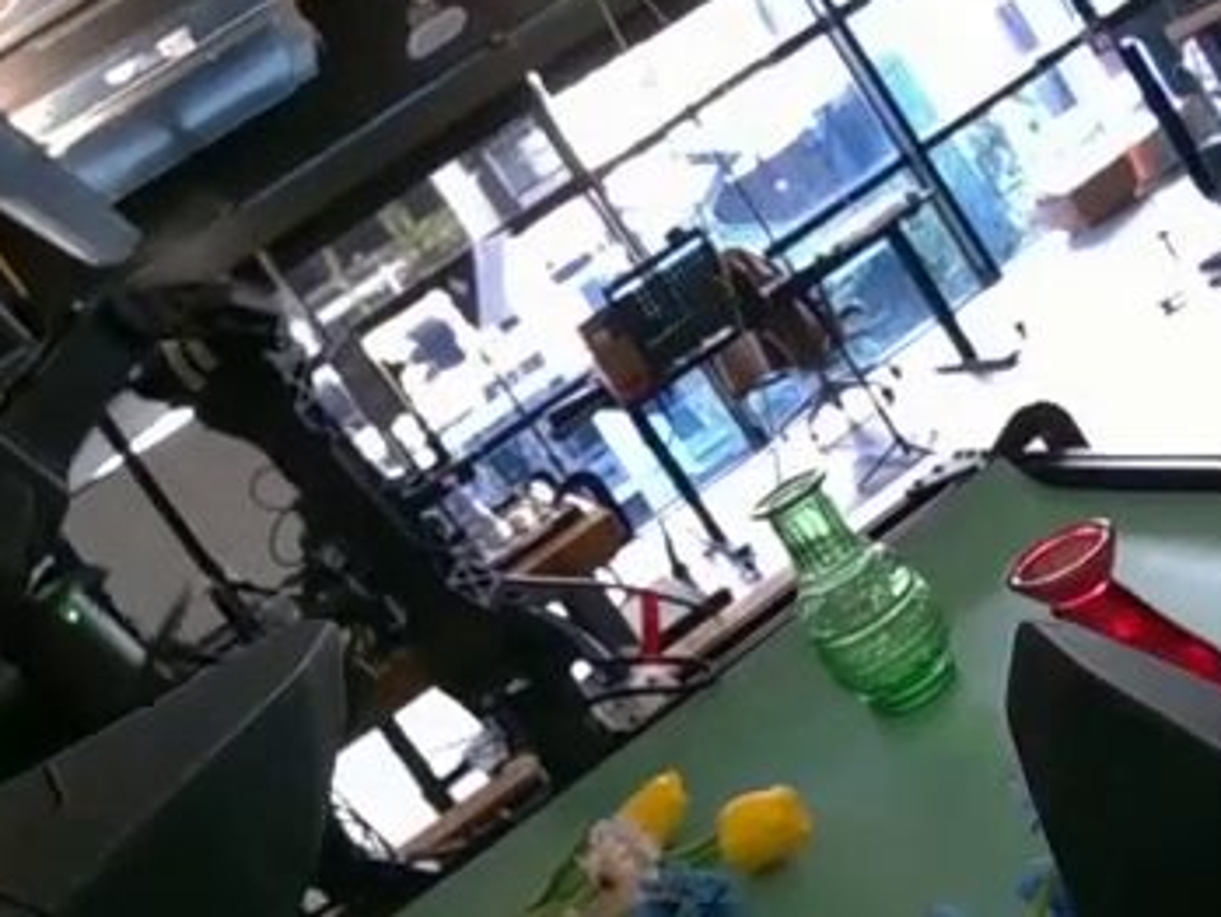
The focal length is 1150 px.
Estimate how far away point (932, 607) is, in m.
0.615
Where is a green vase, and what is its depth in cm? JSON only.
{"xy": [869, 614], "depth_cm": 60.7}
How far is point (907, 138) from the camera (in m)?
4.195
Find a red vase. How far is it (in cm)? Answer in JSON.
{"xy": [1065, 568], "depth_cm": 41.5}
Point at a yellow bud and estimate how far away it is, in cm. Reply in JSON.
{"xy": [760, 824], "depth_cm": 54.8}
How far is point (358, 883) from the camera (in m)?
0.788
